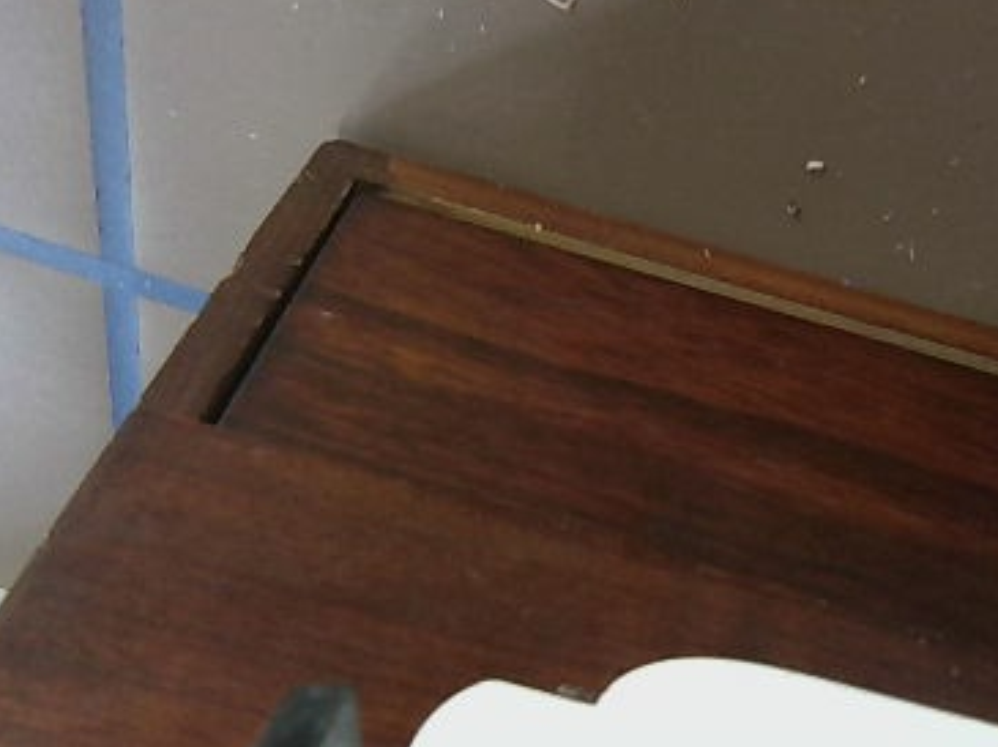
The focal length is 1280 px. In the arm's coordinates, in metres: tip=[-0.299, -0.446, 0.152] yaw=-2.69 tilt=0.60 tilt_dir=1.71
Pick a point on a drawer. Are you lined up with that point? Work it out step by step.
Drawer: pixel (706, 463)
Where the gripper would land, going straight down: (861, 54)
Gap right in the picture ≈ -0.019 m
Gap up in the picture ≈ -0.055 m
Picture right, in the arm's axes = (cos(yaw), sin(yaw)) = (cos(-2.69), sin(-2.69)) = (-0.900, -0.436)
Picture up, in the arm's axes = (-sin(yaw), cos(yaw)) = (0.436, -0.900)
Move = gap right · picture right + gap up · picture up = -0.019 · (-0.900, -0.436) + (-0.055) · (0.436, -0.900) = (-0.007, 0.058) m
Goal = tip + move = (-0.299, -0.446) + (-0.007, 0.058) = (-0.306, -0.388) m
Length of the move = √((-0.007)² + 0.058²) = 0.058 m
Lined up (within 0.02 m)? 0.058 ≥ 0.02, so no
